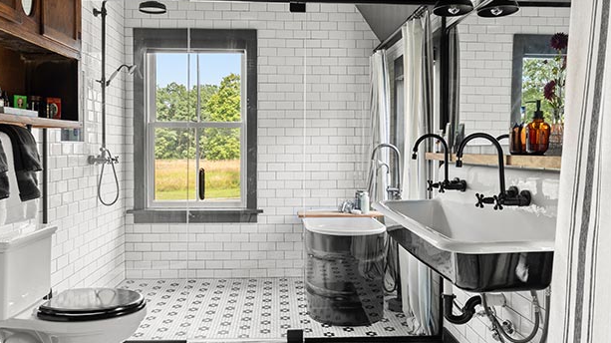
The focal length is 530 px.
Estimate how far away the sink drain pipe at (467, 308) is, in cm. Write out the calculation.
Edge pixels: (442, 302), (482, 302)
Actual span ≈ 16.4 cm
Apparent span = 482 − 442 = 40 px
Depth = focal length × actual span / apparent span = 530 × 16.4 / 40 = 217.3 cm
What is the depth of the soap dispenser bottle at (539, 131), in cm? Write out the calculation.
Edge pixels: (540, 100), (535, 154)
Actual span ≈ 21.6 cm
Apparent span = √((540 − 535)² + (154 − 100)²) = 54 px
Depth = focal length × actual span / apparent span = 530 × 21.6 / 54 = 212.0 cm
